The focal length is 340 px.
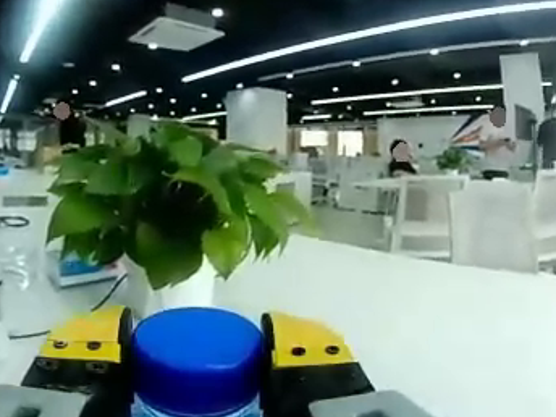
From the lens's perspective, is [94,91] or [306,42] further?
[94,91]

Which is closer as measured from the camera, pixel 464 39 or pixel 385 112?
pixel 464 39

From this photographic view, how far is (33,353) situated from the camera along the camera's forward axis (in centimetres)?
34.1

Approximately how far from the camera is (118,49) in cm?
392.9

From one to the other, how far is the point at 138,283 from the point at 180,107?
5.377 metres

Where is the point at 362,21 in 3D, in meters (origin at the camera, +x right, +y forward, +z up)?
(1.133, 3.619, 2.168)

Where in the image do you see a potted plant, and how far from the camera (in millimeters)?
[165,202], 397 millimeters

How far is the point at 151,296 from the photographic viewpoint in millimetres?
471

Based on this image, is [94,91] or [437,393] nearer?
[437,393]

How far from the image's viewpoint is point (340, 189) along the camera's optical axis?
5.031 metres

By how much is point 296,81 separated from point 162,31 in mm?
2479

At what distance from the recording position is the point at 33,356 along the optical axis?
1.097 ft

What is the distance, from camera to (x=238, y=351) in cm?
8.4

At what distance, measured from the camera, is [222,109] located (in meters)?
5.475

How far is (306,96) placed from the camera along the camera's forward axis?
560.3cm

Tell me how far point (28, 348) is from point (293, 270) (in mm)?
606

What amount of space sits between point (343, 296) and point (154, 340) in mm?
627

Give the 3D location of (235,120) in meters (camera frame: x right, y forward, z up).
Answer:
(-0.664, 5.256, 1.391)
